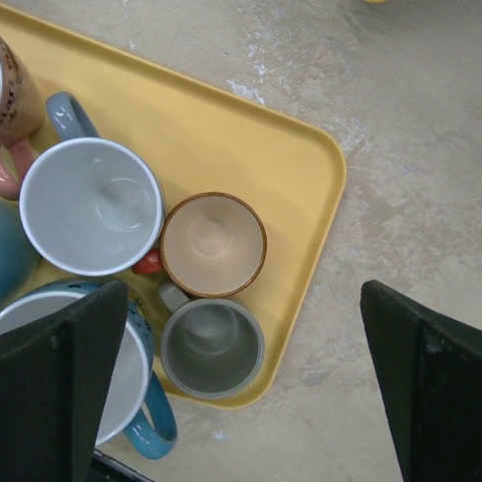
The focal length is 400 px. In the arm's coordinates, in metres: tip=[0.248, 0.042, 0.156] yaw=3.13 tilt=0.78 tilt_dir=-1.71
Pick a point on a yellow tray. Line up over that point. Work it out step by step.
Yellow tray: pixel (205, 140)
Going straight down, the gripper lands at: (221, 244)
Error right in the image ≈ -0.010 m
Error up in the image ≈ 0.075 m
Image right, in the arm's axes = (cos(yaw), sin(yaw)) = (cos(3.13), sin(3.13)) = (-1.000, 0.012)
Image up, in the arm's axes = (-sin(yaw), cos(yaw)) = (-0.012, -1.000)
Move = error right × image right + error up × image up = -0.010 × (-1.000, 0.012) + 0.075 × (-0.012, -1.000) = (0.009, -0.075) m
New position = tip + move = (0.248, 0.042) + (0.009, -0.075) = (0.257, -0.033) m
Distance to move = √(0.009² + (-0.075)²) = 0.076 m
Already lined up (within 0.02 m)? 0.076 ≥ 0.02, so no
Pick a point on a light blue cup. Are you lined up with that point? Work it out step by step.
Light blue cup: pixel (136, 386)
Going straight down, the gripper lands at: (221, 244)
Error right in the image ≈ -0.050 m
Error up in the image ≈ -0.061 m
Image right, in the arm's axes = (cos(yaw), sin(yaw)) = (cos(3.13), sin(3.13)) = (-1.000, 0.012)
Image up, in the arm's axes = (-sin(yaw), cos(yaw)) = (-0.012, -1.000)
Move = error right × image right + error up × image up = -0.050 × (-1.000, 0.012) + (-0.061) × (-0.012, -1.000) = (0.051, 0.060) m
New position = tip + move = (0.248, 0.042) + (0.051, 0.060) = (0.299, 0.102) m
Distance to move = √(0.051² + 0.060²) = 0.079 m
Lined up (within 0.02 m)? 0.079 ≥ 0.02, so no
